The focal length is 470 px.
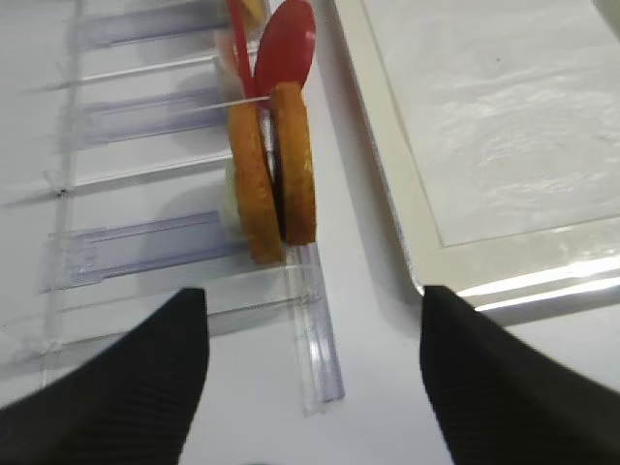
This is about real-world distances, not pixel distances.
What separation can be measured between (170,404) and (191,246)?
0.814 feet

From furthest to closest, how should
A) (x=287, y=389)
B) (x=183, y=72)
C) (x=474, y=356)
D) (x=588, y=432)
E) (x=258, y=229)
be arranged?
(x=183, y=72) → (x=287, y=389) → (x=258, y=229) → (x=474, y=356) → (x=588, y=432)

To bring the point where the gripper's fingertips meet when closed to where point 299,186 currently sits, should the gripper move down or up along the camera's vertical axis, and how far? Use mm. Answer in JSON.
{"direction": "up", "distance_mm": 41}

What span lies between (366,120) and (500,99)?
0.111 metres

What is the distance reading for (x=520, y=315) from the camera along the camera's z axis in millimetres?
307

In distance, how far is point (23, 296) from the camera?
0.321m

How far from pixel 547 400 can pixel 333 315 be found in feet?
0.810

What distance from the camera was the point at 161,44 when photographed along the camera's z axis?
43.1 cm

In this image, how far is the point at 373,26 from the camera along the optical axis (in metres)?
0.430

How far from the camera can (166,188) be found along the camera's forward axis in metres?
0.359

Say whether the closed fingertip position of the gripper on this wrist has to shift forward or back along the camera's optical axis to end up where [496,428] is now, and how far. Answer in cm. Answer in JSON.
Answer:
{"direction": "back", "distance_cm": 4.4}

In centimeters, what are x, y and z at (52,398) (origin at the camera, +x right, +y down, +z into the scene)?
(-3.8, 2.8, 7.0)

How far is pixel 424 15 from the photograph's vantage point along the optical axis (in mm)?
433

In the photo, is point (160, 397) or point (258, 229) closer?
point (160, 397)

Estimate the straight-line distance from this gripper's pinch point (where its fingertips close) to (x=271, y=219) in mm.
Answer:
139

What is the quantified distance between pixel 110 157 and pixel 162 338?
31.7 cm

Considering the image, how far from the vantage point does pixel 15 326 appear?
1.021 ft

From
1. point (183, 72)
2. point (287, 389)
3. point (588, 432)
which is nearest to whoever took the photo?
point (588, 432)

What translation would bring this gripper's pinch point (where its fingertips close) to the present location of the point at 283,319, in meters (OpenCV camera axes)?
(-0.019, 0.043, 0.189)

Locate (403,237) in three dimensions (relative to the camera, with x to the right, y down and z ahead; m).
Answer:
(0.060, 0.018, 0.308)

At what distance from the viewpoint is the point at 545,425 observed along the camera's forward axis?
61 mm

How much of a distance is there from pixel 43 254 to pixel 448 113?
319mm

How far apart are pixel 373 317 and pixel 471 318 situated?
0.712ft

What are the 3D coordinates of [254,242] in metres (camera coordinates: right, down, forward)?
(-0.032, 0.018, 0.266)

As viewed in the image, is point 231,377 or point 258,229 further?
point 231,377

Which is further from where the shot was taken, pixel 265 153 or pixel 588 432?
pixel 265 153

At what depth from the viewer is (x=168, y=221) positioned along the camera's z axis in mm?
345
